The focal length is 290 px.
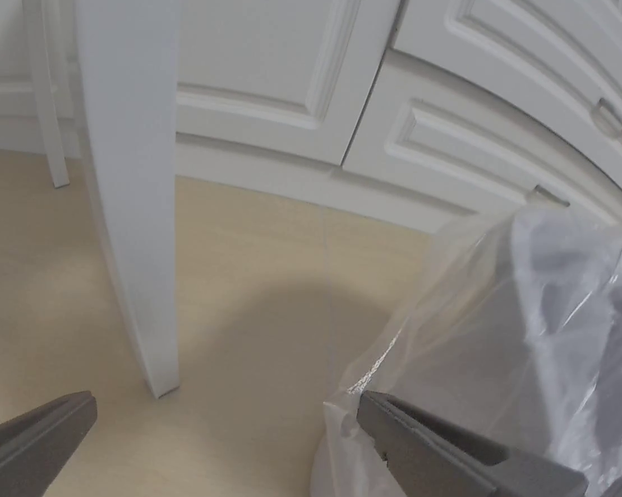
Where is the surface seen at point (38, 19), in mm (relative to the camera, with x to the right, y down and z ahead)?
(-284, -276, 179)

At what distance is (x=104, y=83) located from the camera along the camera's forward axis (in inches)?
1.93

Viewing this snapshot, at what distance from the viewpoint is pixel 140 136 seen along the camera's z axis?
0.211 ft

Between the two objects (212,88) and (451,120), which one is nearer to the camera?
(212,88)

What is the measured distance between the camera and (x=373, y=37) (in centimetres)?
31.2

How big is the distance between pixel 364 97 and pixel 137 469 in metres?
0.48

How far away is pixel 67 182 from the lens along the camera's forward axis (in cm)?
34.4

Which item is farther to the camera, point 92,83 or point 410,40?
point 410,40

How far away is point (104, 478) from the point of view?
0.507 ft

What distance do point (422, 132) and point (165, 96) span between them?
417mm

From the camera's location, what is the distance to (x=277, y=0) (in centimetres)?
27.5

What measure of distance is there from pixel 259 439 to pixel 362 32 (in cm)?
44.7

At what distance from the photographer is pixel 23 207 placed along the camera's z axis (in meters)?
0.29

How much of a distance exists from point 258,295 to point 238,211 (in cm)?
15.2

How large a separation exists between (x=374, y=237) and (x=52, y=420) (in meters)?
0.48

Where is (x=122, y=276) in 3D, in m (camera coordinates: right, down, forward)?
(-0.071, 0.011, 0.094)

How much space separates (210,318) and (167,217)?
0.750 feet

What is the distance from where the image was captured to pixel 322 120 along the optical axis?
1.271 feet

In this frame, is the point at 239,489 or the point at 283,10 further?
the point at 283,10

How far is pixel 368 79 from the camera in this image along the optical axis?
0.35 metres

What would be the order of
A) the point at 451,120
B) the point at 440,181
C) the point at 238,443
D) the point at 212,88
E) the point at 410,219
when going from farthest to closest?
the point at 410,219, the point at 440,181, the point at 451,120, the point at 212,88, the point at 238,443

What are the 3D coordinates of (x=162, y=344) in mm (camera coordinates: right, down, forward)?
(-86, 59, 152)

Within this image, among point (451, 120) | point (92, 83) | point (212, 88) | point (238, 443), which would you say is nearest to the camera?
point (92, 83)
